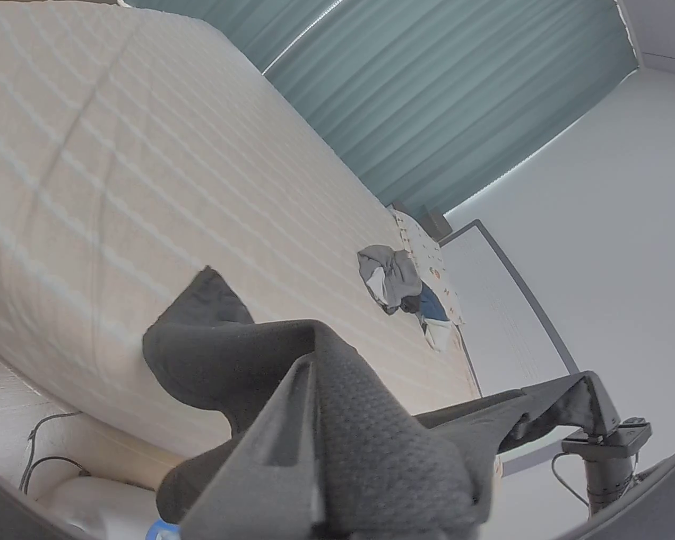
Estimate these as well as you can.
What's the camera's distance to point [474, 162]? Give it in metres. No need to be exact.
1.8 m.
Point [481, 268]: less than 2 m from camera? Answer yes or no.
Yes.
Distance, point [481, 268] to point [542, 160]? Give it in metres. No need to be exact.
1.0 m.
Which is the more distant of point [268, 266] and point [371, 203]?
Point [371, 203].
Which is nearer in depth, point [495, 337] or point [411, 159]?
Point [495, 337].
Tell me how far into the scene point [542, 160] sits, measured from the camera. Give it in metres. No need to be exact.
1.6 m.
